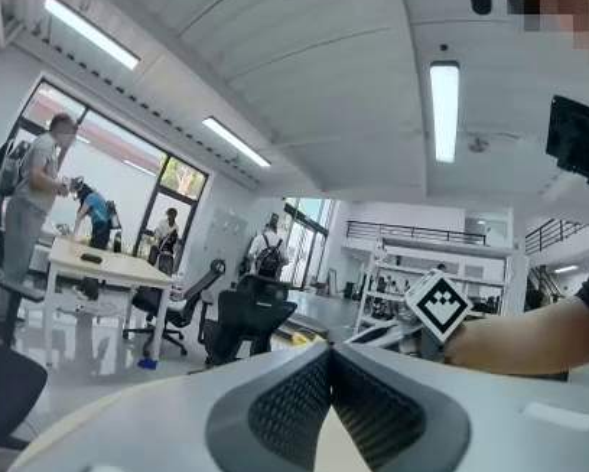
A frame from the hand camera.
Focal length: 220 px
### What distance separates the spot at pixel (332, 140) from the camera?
~2.79 m.

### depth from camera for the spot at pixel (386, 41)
~1.24 m.

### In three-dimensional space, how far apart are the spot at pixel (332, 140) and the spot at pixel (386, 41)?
~1.57 m.

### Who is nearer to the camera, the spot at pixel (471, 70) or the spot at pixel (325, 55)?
The spot at pixel (471, 70).

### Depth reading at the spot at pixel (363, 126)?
~2.32 m.

